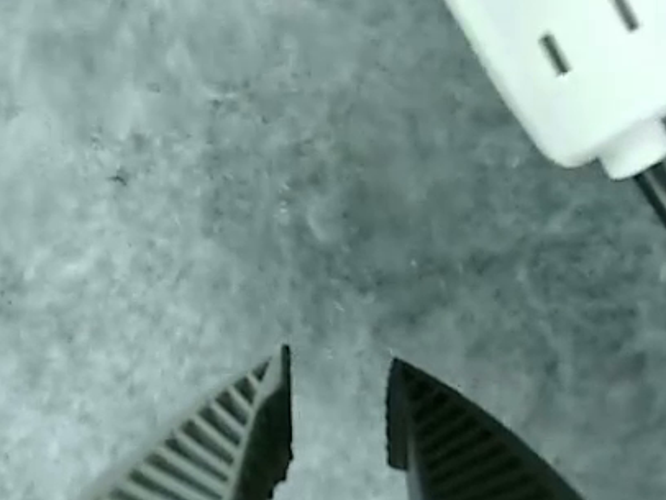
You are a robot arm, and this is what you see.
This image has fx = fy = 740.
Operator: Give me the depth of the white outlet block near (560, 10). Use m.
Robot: about 0.103 m
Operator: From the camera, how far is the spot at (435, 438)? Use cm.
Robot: about 10.4 cm
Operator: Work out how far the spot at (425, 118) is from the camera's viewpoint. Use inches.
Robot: about 5.0 in
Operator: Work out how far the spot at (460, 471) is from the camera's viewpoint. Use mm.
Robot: about 97 mm
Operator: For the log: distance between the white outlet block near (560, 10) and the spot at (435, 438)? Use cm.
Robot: about 6.3 cm
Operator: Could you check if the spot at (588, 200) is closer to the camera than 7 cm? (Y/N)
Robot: N
